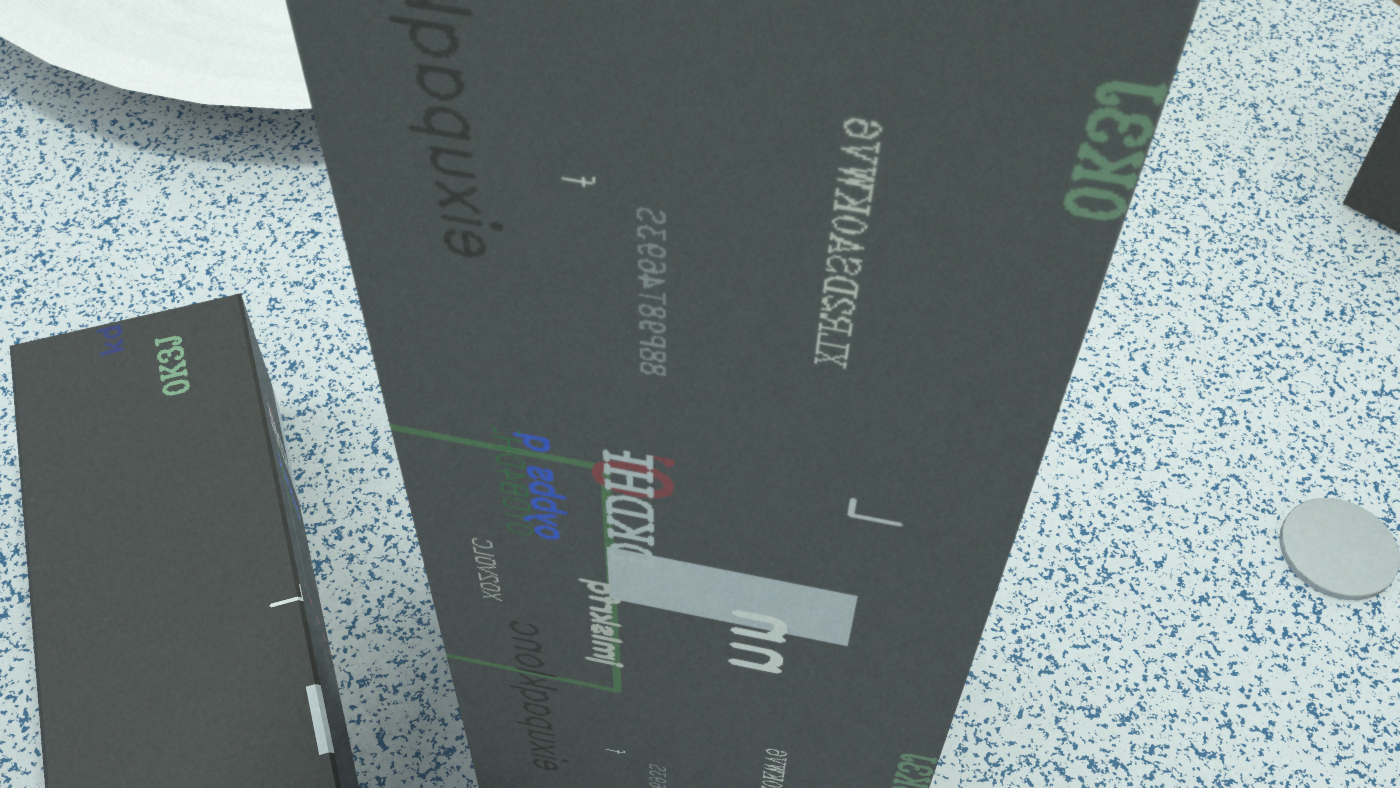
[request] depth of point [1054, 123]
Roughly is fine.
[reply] 5 inches
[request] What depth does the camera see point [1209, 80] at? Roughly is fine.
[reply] 16 inches
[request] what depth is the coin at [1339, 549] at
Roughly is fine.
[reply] 13 inches
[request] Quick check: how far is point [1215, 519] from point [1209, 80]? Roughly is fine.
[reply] 6 inches
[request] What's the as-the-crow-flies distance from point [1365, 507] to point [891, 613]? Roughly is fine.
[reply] 8 inches
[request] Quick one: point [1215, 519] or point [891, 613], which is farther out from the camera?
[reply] Point [1215, 519]
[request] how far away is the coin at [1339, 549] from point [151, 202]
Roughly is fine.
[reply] 11 inches
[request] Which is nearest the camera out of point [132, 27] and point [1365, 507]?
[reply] Point [1365, 507]
